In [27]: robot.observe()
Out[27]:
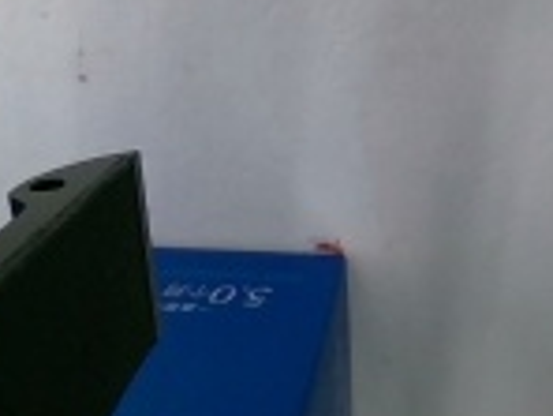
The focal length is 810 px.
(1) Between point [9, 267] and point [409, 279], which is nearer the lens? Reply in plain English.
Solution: Point [9, 267] is in front.
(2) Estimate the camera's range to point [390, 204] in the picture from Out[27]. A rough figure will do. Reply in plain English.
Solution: Roughly 26 cm from the viewpoint.
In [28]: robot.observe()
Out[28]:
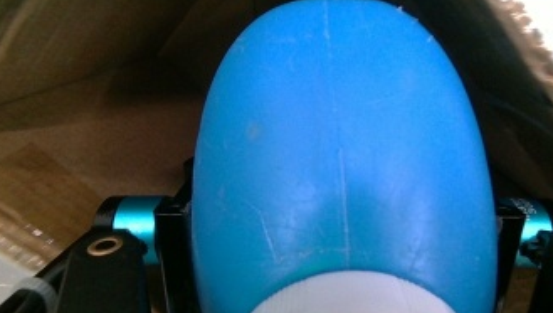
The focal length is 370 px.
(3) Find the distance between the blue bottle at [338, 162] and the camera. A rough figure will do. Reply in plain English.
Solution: That's 7 cm.
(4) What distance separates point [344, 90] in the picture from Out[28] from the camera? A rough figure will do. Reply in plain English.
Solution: About 8 cm from the camera.
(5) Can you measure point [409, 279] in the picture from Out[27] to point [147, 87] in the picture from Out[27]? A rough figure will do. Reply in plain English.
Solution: Best guess: 10 cm.
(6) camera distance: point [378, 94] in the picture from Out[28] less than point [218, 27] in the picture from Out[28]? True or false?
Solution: True
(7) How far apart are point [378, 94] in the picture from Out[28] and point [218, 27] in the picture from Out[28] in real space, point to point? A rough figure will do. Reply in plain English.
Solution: Straight line: 16 cm.
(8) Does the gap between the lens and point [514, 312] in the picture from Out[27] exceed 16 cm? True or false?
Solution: True
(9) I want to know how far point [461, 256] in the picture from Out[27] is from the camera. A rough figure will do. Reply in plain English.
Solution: Somewhere near 26 cm.
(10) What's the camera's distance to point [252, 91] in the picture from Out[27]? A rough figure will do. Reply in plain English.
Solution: It's about 25 cm away.
